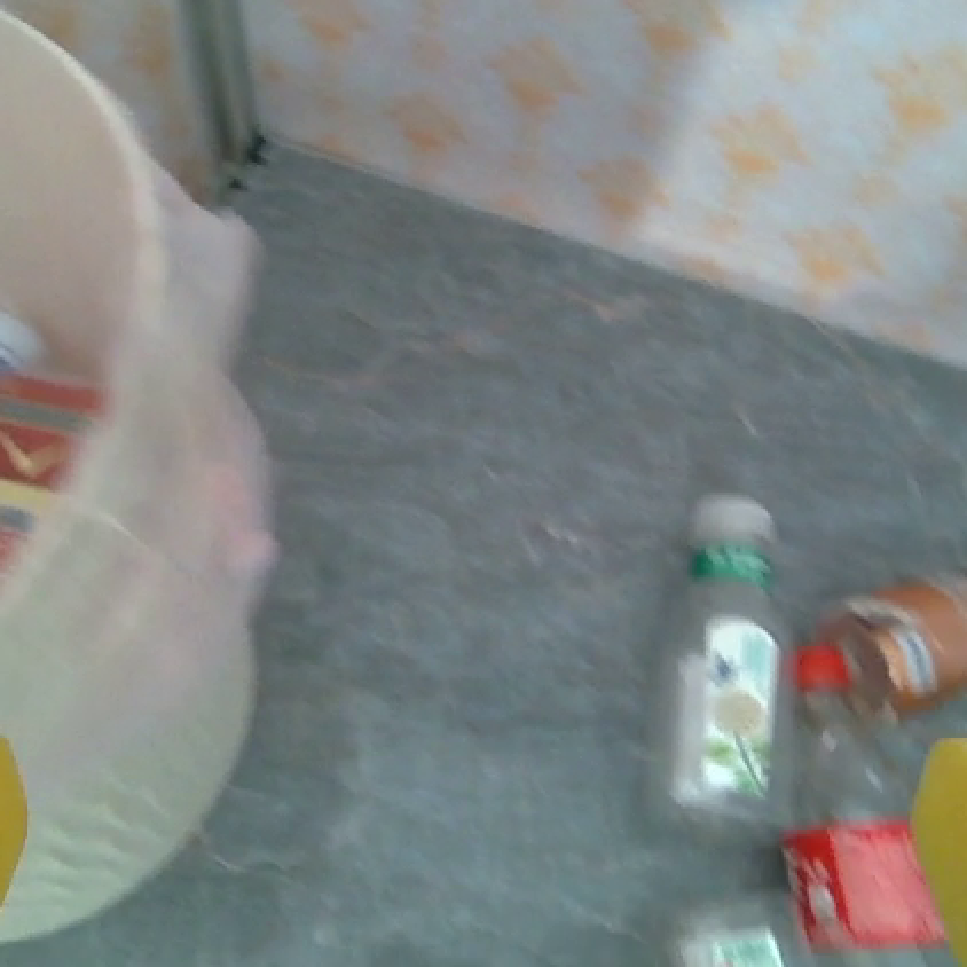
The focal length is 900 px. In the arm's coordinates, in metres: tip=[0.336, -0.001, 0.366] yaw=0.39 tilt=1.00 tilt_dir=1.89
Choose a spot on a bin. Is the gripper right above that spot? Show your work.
Bin: at (124, 789)
Where the gripper would land: (395, 938)
Error right in the picture ≈ -0.100 m
Error up in the picture ≈ 0.042 m
Picture right, in the arm's axes = (cos(yaw), sin(yaw)) = (cos(0.39), sin(0.39)) = (0.925, 0.380)
Picture up, in the arm's axes = (-sin(yaw), cos(yaw)) = (-0.380, 0.925)
Move = error right · picture right + error up · picture up = -0.100 · (0.925, 0.380) + 0.042 · (-0.380, 0.925) = (-0.108, 0.001) m
Goal = tip + move = (0.336, -0.001) + (-0.108, 0.001) = (0.228, 0.000) m
Length of the move = √((-0.108)² + 0.001²) = 0.108 m
Lined up (within 0.02 m)? 0.108 ≥ 0.02, so no
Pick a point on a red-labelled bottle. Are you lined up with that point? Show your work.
Red-labelled bottle: at (862, 885)
Where the gripper would land: (395, 938)
Error right in the picture ≈ 0.189 m
Error up in the picture ≈ 0.018 m
Picture right, in the arm's axes = (cos(yaw), sin(yaw)) = (cos(0.39), sin(0.39)) = (0.925, 0.380)
Picture up, in the arm's axes = (-sin(yaw), cos(yaw)) = (-0.380, 0.925)
Move = error right · picture right + error up · picture up = 0.189 · (0.925, 0.380) + 0.018 · (-0.380, 0.925) = (0.168, 0.088) m
Goal = tip + move = (0.336, -0.001) + (0.168, 0.088) = (0.504, 0.087) m
Length of the move = √(0.168² + 0.088²) = 0.190 m
Lined up (within 0.02 m)? 0.190 ≥ 0.02, so no
